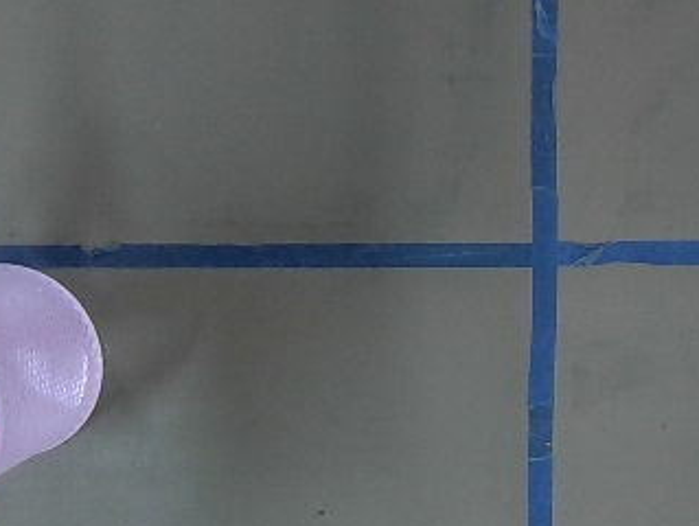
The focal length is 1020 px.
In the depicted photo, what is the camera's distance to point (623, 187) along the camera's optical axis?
40.2 centimetres

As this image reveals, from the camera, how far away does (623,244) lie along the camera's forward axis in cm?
40.3

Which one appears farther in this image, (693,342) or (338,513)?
(338,513)

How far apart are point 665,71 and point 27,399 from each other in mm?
268

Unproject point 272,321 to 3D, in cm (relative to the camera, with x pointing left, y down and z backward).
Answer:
(3.2, 2.4, -42.8)

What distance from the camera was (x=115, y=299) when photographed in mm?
438

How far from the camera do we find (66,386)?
0.41 meters

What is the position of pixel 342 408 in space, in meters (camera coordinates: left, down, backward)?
(0.003, 0.061, -0.427)

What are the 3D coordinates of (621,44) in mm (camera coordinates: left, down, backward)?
(-105, -84, -398)

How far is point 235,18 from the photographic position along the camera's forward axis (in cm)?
42.1

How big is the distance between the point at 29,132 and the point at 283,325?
5.13 inches

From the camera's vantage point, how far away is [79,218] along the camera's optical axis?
1.435 ft

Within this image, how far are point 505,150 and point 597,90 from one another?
4.2 cm

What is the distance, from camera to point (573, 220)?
406 millimetres

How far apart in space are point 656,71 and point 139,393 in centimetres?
25.0

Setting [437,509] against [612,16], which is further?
[437,509]

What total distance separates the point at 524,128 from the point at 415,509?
16.4cm

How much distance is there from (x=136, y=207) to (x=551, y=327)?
0.18 m

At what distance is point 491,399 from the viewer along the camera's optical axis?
41.7cm

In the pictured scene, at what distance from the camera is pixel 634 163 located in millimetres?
400
